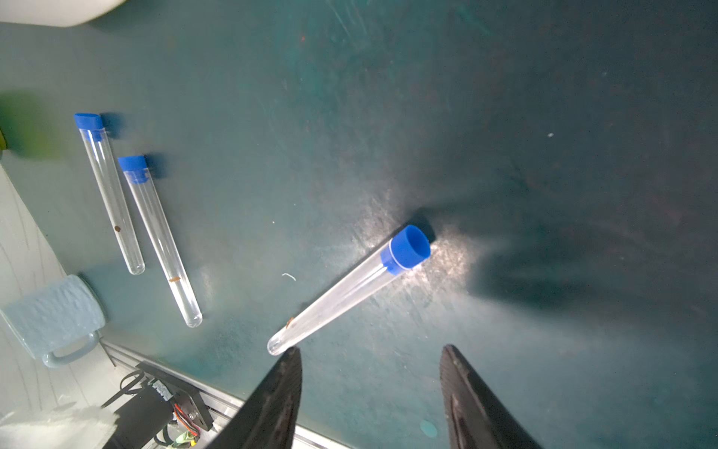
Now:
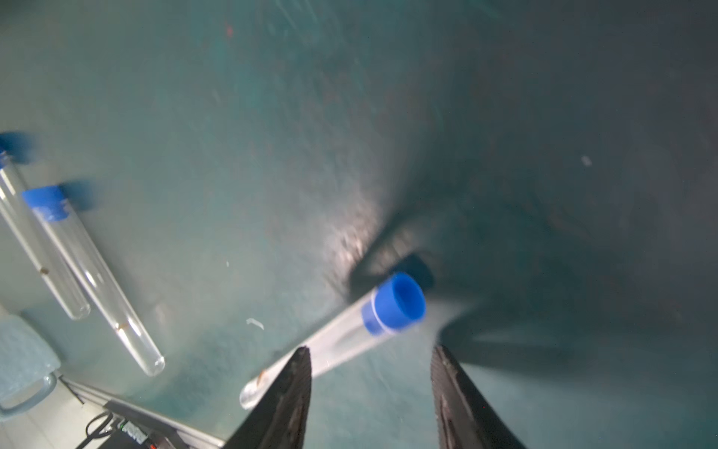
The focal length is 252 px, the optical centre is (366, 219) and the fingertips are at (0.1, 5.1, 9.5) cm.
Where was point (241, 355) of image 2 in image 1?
[273, 308]
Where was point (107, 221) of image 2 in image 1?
[177, 187]
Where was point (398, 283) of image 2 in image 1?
[409, 232]
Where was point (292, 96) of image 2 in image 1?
[342, 87]
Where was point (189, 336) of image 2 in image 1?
[228, 293]
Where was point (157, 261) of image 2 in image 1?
[214, 222]
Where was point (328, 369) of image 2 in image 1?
[345, 316]
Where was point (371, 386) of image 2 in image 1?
[381, 333]
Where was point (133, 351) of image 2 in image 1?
[179, 303]
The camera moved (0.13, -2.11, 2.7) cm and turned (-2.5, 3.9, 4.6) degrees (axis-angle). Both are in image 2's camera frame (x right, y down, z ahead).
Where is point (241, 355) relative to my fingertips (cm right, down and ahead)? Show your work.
Match in image 1: (273, 308)
Lens distortion: small
With the camera's turn undone = (273, 308) rotated by (2.5, -3.9, -4.6) degrees = (262, 306)
Parallax in y = 306 - 355 = -49 px
Pixels from centre = 306 - 219 = 87 px
Depth = (focal length · move down - pixels from centre · move ahead) / parallax = (252 · (-2.11) - 87 · 2.7) / (-49) = (-531.72 - 234.9) / (-49) = -766.62 / (-49) = 15.6 cm
Right of the camera ≈ -7.8 cm
Down from the camera ≈ 7.8 cm
From the fingertips = (right, down, depth) - fingertips = (-7.8, 7.8, 15.6) - (0.1, 5.1, 9.5) = (-7.9, 2.7, 6.1) cm
Between the fingers? no
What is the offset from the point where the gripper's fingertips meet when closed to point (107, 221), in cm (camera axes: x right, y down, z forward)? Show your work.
Match in image 1: (177, 187)
Lens distortion: small
With the camera's turn undone = (177, 187) rotated by (2.5, -3.9, -4.6) degrees = (145, 191)
Parallax in x = 145 - 107 = 38 px
Pixels from centre = 145 - 366 = -221 px
Depth = (focal length · move right - pixels from centre · move ahead) / parallax = (252 · 0.13 - (-221) · 2.7) / 38 = (32.76 - (-596.7)) / 38 = 629.46 / 38 = 16.6 cm
Right of the camera ≈ -17.2 cm
Down from the camera ≈ 0.2 cm
From the fingertips = (right, down, depth) - fingertips = (-17.2, 0.2, 16.6) - (0.1, 5.1, 9.5) = (-17.3, -4.9, 7.1) cm
Between the fingers? no
